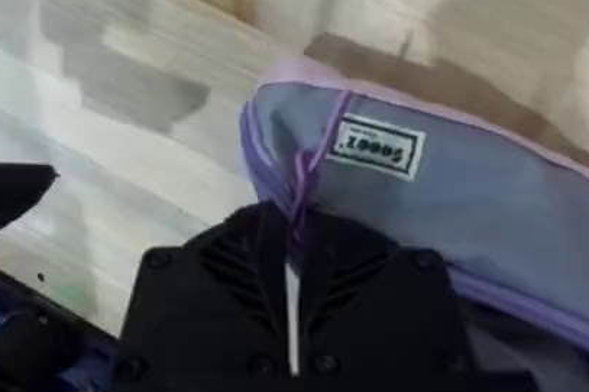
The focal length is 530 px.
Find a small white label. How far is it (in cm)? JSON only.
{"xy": [376, 149], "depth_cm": 21.6}
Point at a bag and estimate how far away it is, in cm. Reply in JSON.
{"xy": [498, 217], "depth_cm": 21.3}
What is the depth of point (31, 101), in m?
0.371
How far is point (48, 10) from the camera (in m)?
0.337
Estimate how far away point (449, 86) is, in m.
0.278
